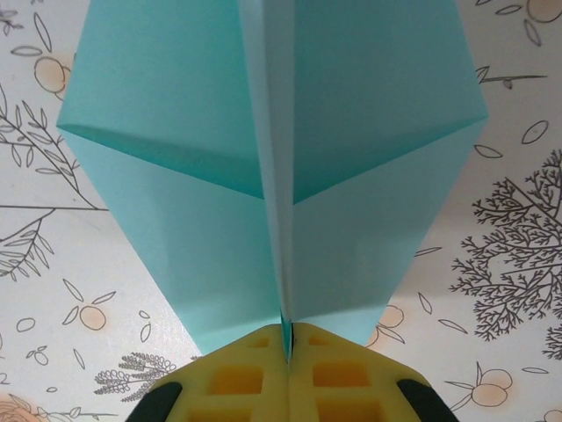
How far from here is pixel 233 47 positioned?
0.071m

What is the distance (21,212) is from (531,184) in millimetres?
152

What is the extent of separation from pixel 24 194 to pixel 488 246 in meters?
0.142

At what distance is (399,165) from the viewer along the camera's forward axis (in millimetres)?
78

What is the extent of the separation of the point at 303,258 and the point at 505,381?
0.084m

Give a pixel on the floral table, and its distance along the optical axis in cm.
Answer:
(61, 291), 11.4 cm

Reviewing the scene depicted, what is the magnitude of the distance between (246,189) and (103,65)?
0.040 metres

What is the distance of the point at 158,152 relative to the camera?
7.4cm

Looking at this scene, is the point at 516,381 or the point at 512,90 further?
the point at 516,381

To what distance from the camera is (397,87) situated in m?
0.074

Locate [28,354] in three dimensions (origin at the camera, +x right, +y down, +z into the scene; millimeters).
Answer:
(-92, 52, 123)

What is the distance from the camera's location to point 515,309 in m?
0.103

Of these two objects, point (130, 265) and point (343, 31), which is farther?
point (130, 265)

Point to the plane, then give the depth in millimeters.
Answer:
[273, 176], 76 millimeters

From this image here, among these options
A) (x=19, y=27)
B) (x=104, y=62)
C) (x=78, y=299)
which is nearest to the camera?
(x=104, y=62)

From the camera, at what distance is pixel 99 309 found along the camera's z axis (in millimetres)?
115

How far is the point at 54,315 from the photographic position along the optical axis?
0.117m

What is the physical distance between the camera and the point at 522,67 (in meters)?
0.086

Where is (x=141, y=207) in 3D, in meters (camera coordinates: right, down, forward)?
(-0.033, -0.001, 0.079)
